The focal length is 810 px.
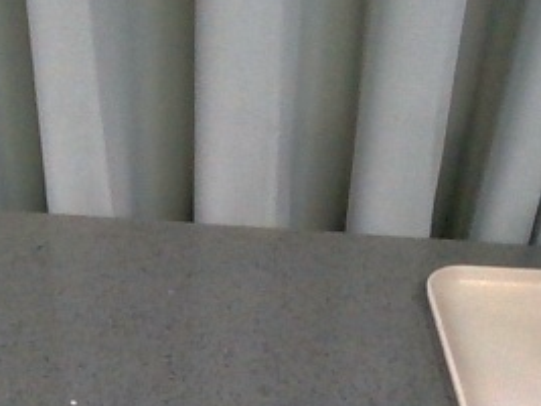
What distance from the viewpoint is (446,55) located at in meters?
0.623

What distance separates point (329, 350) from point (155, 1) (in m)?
0.304

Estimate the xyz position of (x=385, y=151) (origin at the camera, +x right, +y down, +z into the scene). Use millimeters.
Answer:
(90, -40, 663)

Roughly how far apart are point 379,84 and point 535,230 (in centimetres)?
18.6

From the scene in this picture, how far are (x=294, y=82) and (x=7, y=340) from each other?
29.3 centimetres

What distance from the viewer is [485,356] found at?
1.752 feet

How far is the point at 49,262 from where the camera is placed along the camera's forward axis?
0.615 m

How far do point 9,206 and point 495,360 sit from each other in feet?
1.455

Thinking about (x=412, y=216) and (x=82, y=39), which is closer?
(x=82, y=39)

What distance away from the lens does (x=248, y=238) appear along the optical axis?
67.2 cm

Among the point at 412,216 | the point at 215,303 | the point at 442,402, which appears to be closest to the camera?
the point at 442,402

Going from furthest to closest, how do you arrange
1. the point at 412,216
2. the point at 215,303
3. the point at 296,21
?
the point at 412,216 → the point at 296,21 → the point at 215,303

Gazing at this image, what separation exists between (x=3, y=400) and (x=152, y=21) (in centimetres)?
32.6

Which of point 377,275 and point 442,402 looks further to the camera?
point 377,275

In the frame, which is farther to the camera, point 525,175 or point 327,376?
point 525,175

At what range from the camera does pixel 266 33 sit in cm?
61.5

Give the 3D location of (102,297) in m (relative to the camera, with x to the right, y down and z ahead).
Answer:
(-0.121, 0.068, 0.572)

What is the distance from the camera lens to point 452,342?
1.790 ft

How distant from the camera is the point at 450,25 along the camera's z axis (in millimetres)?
611

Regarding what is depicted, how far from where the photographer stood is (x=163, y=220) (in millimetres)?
727

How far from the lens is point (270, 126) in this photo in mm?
652

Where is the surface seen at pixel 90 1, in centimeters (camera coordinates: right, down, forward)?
(-13.2, -14.5, 59.8)

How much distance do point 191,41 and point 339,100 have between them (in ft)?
0.421
